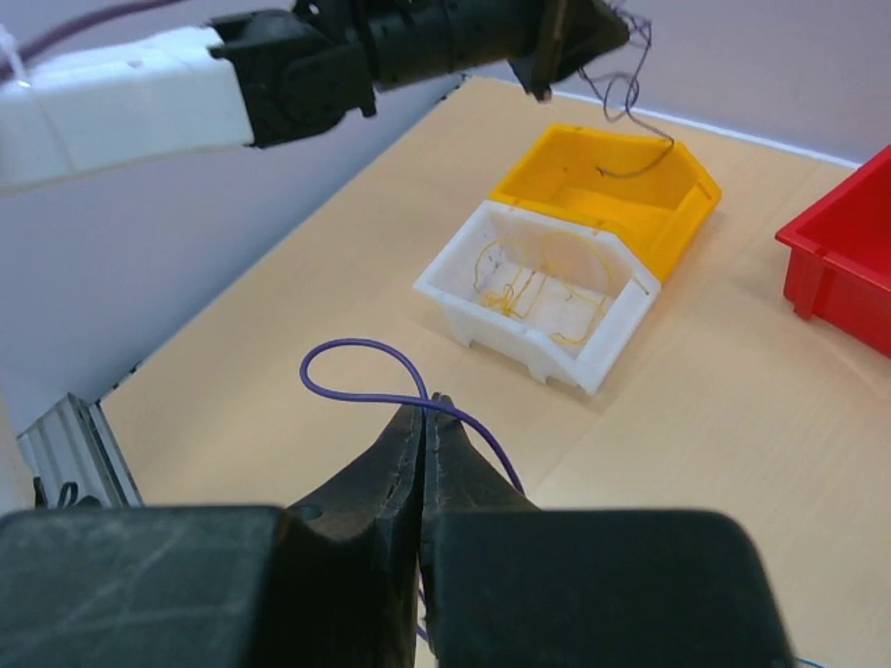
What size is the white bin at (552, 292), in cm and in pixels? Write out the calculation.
Physical size ≈ 18.6 cm
Edge pixels: (447, 245), (633, 335)
Size in pixels = √((633 - 447)² + (335 - 245)²) = 207 px
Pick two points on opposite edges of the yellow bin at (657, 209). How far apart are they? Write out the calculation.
Physical size ≈ 18.2 cm
Edge pixels: (535, 145), (700, 226)
Size in pixels = √((700 - 535)² + (226 - 145)²) = 184 px
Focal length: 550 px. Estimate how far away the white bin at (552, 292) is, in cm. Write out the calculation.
Distance from the camera = focal length × physical size / size in pixels = 550 × 18.6 / 207 = 49.4 cm
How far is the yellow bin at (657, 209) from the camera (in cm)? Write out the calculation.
Distance from the camera = focal length × physical size / size in pixels = 550 × 18.2 / 184 = 54.4 cm
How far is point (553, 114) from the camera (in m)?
0.710
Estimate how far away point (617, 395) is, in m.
0.460
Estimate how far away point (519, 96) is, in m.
0.759
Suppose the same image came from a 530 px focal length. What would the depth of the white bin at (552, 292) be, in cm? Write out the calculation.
Distance from the camera = focal length × physical size / size in pixels = 530 × 18.6 / 207 = 47.6 cm
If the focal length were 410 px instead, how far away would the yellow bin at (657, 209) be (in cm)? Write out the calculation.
Distance from the camera = focal length × physical size / size in pixels = 410 × 18.2 / 184 = 40.6 cm
